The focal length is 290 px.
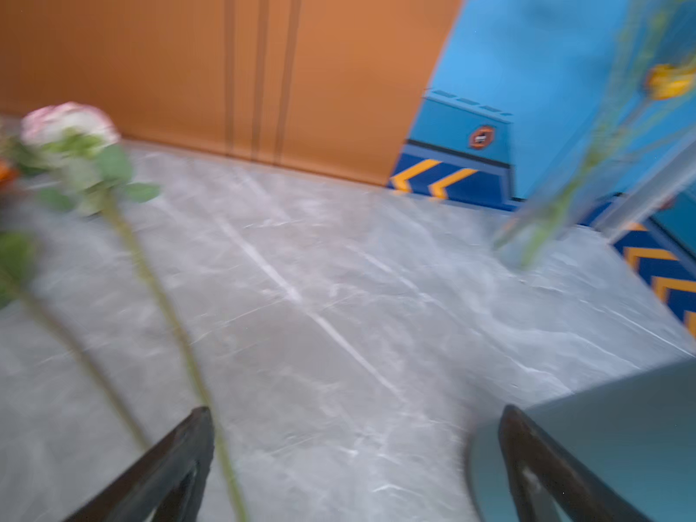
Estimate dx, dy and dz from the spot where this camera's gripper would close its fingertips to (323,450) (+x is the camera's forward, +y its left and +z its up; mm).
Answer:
(150, 22, -97)

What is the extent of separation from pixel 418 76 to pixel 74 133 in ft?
1.413

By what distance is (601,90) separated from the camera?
469 millimetres

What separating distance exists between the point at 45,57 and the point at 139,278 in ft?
0.971

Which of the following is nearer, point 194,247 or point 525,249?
point 194,247

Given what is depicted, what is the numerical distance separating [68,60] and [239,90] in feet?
0.635

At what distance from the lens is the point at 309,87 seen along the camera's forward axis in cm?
41.3

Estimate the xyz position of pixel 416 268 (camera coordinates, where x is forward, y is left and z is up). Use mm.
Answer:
(411, -97, -9)

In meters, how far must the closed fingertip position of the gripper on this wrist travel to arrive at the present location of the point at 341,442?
0.185

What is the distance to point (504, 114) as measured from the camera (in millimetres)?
478

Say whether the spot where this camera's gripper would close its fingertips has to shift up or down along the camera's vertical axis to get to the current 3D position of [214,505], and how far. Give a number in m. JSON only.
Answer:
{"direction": "down", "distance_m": 0.108}

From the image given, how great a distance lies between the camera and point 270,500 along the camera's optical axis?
0.713 ft

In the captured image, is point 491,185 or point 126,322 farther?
point 491,185

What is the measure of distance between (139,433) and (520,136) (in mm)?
641

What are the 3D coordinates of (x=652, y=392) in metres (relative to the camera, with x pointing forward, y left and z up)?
(0.158, -0.170, -0.068)

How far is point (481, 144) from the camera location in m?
0.515

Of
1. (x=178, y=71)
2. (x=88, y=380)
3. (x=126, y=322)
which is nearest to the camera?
(x=88, y=380)

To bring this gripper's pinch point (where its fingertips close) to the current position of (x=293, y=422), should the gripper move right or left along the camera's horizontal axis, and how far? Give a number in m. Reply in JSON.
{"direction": "left", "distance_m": 0.048}

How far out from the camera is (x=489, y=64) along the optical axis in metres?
0.418

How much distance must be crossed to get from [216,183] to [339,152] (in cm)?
20.1

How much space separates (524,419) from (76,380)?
297 millimetres

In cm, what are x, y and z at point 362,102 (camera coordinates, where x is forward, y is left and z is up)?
(43.7, -2.2, 22.4)

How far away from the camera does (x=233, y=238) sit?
35.1 centimetres

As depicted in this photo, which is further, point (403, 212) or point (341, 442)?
point (403, 212)

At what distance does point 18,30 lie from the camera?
0.333m

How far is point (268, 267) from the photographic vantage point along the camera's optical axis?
34.1 centimetres

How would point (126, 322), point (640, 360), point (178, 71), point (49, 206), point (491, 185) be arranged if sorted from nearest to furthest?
point (126, 322) < point (49, 206) < point (178, 71) < point (640, 360) < point (491, 185)
